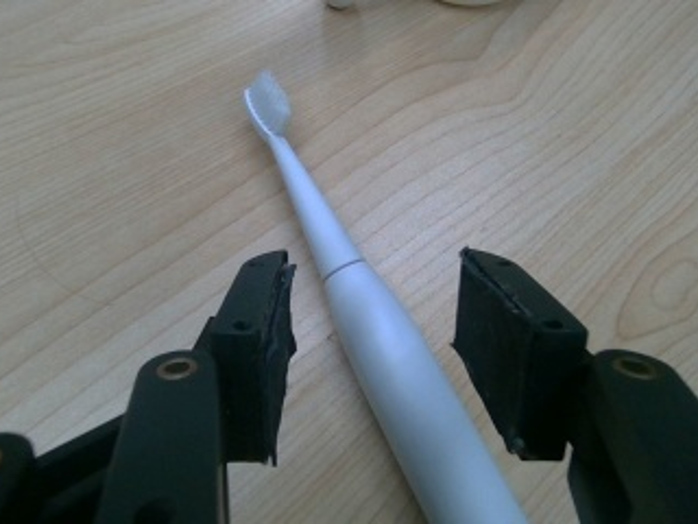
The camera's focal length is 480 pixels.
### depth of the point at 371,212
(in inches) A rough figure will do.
About 7 inches

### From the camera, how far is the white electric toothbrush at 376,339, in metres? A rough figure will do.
About 0.14 metres

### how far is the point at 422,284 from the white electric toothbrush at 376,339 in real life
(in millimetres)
About 36 millimetres

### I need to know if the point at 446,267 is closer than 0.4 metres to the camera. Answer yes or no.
Yes

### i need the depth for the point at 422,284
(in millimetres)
About 169 millimetres

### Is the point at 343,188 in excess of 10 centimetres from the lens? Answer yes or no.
Yes

